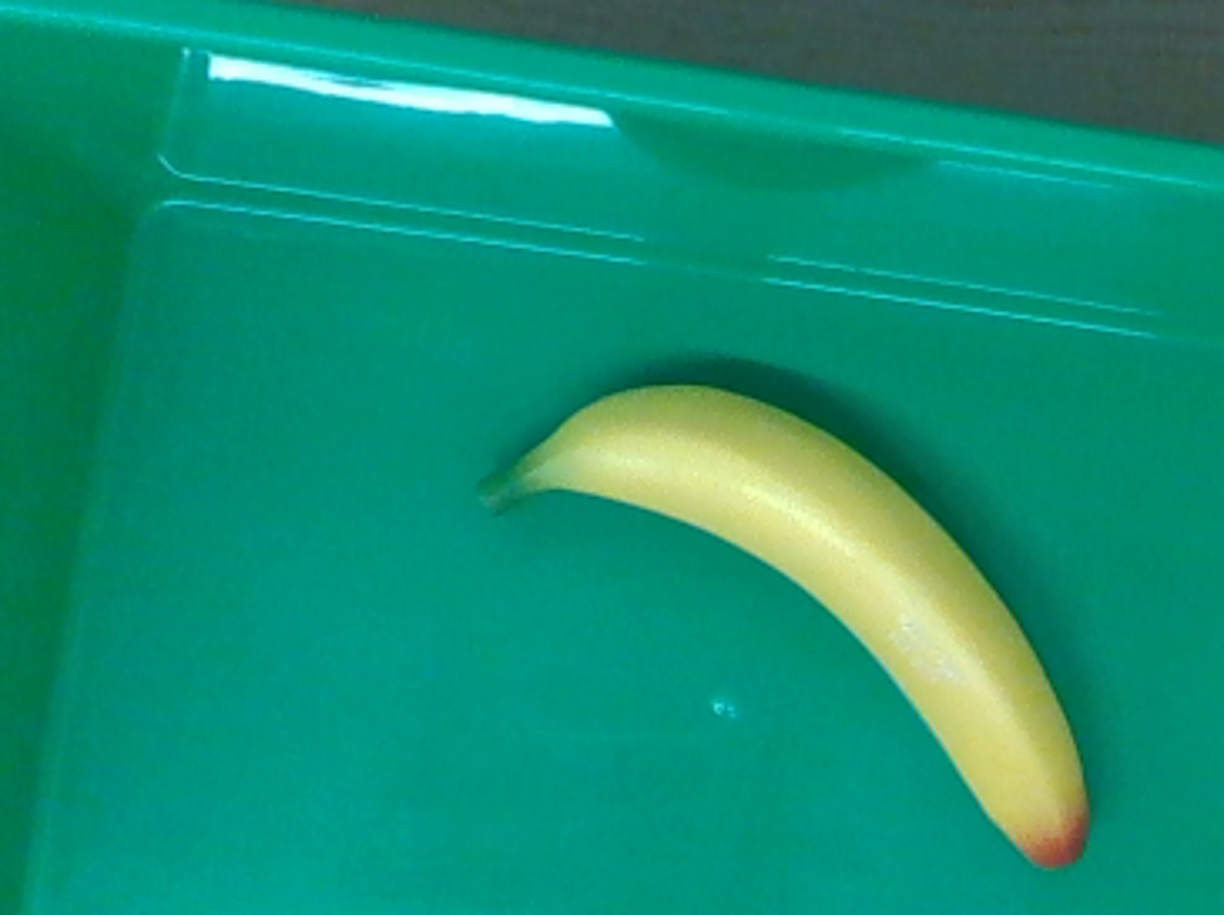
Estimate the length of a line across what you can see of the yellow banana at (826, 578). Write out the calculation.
True size: about 15.2 cm
Edges: (579, 416), (1072, 740)
Size in the image = sqrt((1072 - 579)^2 + (740 - 416)^2) = 590 px
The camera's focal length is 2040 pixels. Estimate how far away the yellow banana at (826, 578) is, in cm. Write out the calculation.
Distance from the camera = focal length * true size / size in the image = 2040 * 15.2 / 590 = 52.6 cm
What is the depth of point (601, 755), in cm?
54.4
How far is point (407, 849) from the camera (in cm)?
53.9
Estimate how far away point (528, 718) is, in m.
0.544
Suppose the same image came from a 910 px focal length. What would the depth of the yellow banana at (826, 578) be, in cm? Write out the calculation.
Distance from the camera = focal length * true size / size in the image = 910 * 15.2 / 590 = 23.4 cm
